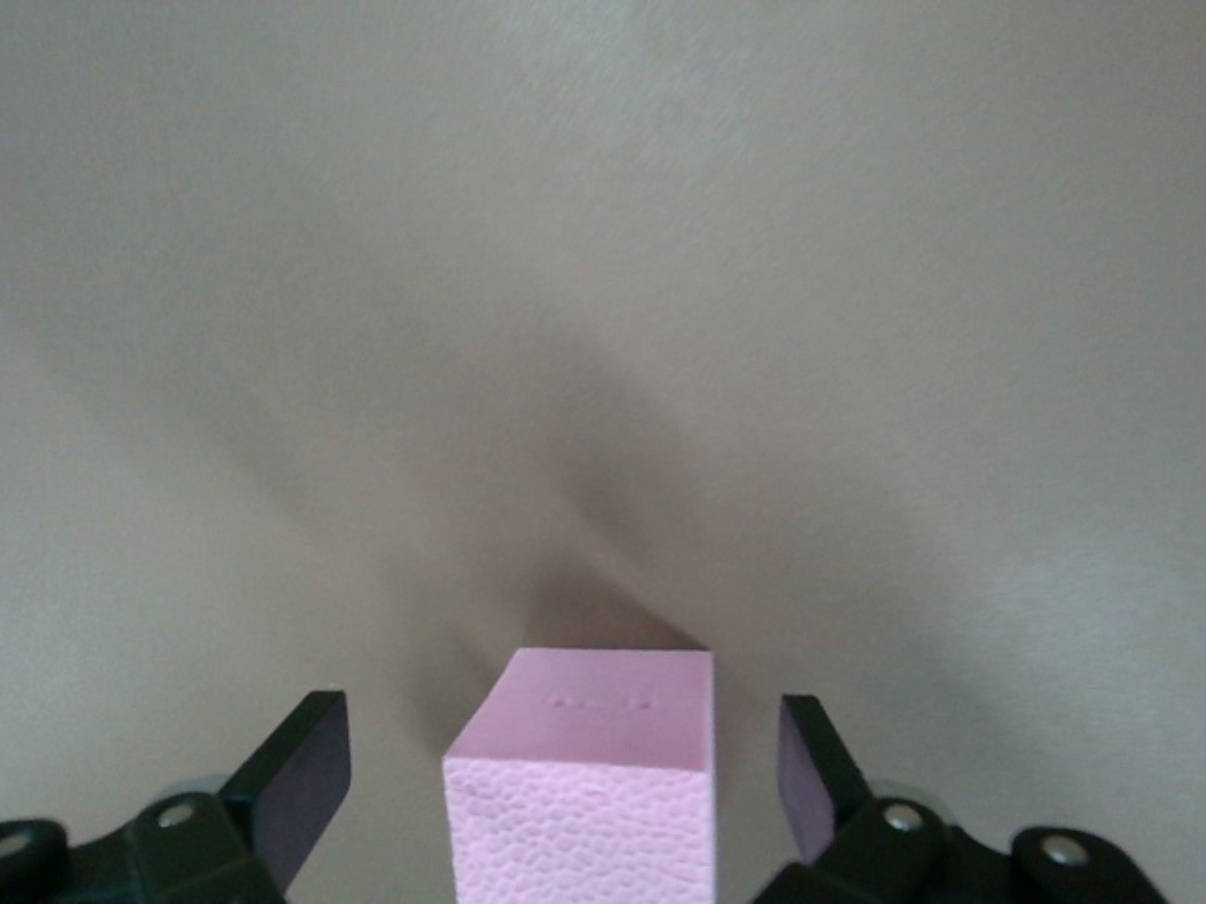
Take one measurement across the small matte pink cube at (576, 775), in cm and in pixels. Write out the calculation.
True size ≈ 6.1 cm
Opposite edges: (445, 775), (713, 775)
Size in the image = 713 - 445 = 268 px
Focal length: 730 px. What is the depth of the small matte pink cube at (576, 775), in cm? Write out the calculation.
Depth = focal length * true size / size in the image = 730 * 6.1 / 268 = 16.6 cm
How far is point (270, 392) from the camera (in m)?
0.220
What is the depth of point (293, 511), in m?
0.226
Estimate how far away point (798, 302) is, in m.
0.197
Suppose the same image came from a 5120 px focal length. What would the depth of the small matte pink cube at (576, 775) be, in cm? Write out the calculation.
Depth = focal length * true size / size in the image = 5120 * 6.1 / 268 = 116.5 cm
